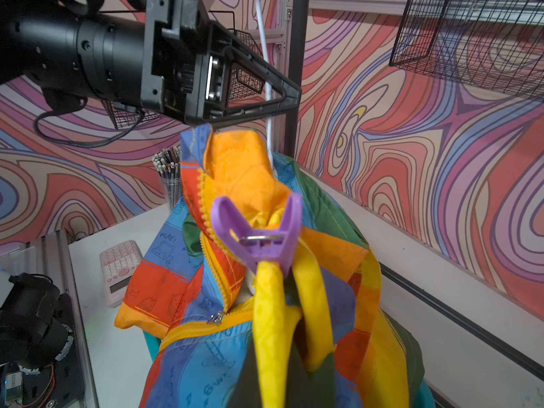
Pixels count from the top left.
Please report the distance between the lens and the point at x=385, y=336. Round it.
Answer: 0.27 metres.
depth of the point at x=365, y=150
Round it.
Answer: I'd estimate 0.68 metres.
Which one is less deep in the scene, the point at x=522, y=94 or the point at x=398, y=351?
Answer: Closer: the point at x=398, y=351
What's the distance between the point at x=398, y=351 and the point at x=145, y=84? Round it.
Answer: Best guess: 0.34 metres.
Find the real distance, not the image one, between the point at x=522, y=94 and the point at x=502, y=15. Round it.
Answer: About 0.13 metres apart.
